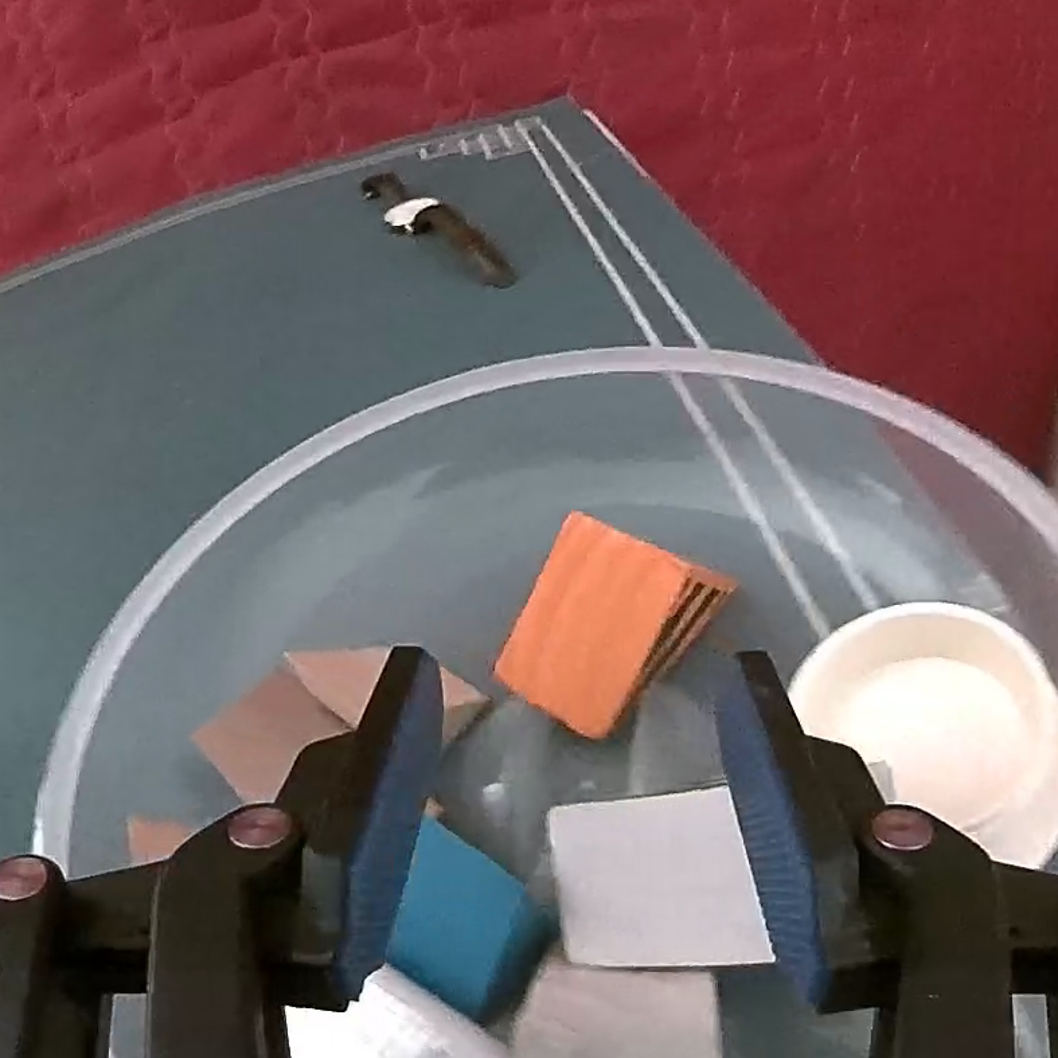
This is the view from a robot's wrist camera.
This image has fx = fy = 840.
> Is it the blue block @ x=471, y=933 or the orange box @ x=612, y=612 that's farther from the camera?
The orange box.
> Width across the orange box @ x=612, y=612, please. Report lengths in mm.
35mm.
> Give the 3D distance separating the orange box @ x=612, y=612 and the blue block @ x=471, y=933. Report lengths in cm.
7.5cm.
